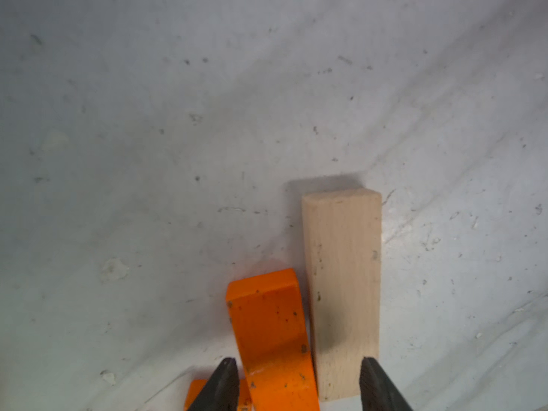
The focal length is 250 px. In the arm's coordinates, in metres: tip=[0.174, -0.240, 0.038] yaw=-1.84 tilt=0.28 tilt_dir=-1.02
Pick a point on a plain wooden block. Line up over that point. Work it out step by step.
Plain wooden block: at (343, 280)
Where the gripper would land: (288, 346)
Offset right in the picture: about 0.023 m
Offset up in the picture: about 0.027 m
Picture right, in the arm's axes = (cos(yaw), sin(yaw)) = (cos(-1.84), sin(-1.84)) = (-0.266, -0.964)
Picture up, in the arm's axes = (-sin(yaw), cos(yaw)) = (0.964, -0.266)
Move = offset right * picture right + offset up * picture up = 0.023 * (-0.266, -0.964) + 0.027 * (0.964, -0.266) = (0.020, -0.029) m
New position = tip + move = (0.174, -0.240) + (0.020, -0.029) = (0.194, -0.269) m
Distance to move = sqrt(0.020^2 + (-0.029)^2) = 0.035 m
Lined up already (within 0.02 m)? 0.035 >= 0.02, so no
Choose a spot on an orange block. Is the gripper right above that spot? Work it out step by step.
Orange block: at (271, 331)
Where the gripper would land: (288, 346)
Offset right in the picture: about -0.006 m
Offset up in the picture: about 0.008 m
Picture right, in the arm's axes = (cos(yaw), sin(yaw)) = (cos(-1.84), sin(-1.84)) = (-0.266, -0.964)
Picture up, in the arm's axes = (-sin(yaw), cos(yaw)) = (0.964, -0.266)
Move = offset right * picture right + offset up * picture up = -0.006 * (-0.266, -0.964) + 0.008 * (0.964, -0.266) = (0.009, 0.004) m
New position = tip + move = (0.174, -0.240) + (0.009, 0.004) = (0.183, -0.236) m
Distance to move = sqrt(0.009^2 + 0.004^2) = 0.010 m
Lined up (within 0.02 m)? 0.010 < 0.02, so yes
